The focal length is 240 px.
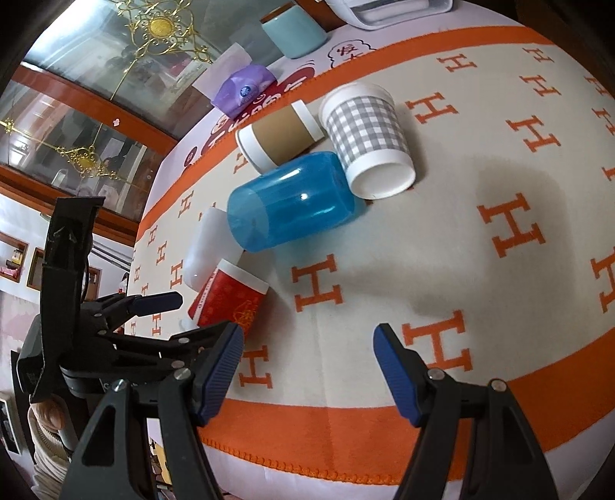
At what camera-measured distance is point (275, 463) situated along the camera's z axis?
17.1 centimetres

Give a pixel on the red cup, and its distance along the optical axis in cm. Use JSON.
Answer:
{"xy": [227, 300], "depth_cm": 18.9}

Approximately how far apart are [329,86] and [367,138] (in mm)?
223

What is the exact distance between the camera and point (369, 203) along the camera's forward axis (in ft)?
0.643

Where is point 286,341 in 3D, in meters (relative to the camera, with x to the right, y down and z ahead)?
(-0.020, 0.069, 0.205)

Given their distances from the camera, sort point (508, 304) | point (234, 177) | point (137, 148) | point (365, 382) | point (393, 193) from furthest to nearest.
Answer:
point (137, 148) > point (234, 177) > point (393, 193) > point (365, 382) > point (508, 304)

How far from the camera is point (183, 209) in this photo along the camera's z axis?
0.413m

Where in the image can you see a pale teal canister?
(293, 30)

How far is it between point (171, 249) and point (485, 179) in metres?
0.480

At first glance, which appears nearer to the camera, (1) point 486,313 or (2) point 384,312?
(1) point 486,313

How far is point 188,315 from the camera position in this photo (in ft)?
0.623

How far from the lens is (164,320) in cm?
34.8

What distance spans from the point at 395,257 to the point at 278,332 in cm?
12.4

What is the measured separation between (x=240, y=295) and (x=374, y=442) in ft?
0.538

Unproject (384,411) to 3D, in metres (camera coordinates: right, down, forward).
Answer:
(0.056, 0.108, 0.142)

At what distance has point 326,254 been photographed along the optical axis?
0.680 ft

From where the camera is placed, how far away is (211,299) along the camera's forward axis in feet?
0.617

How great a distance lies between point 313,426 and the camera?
167 millimetres

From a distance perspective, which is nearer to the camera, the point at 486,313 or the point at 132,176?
the point at 486,313
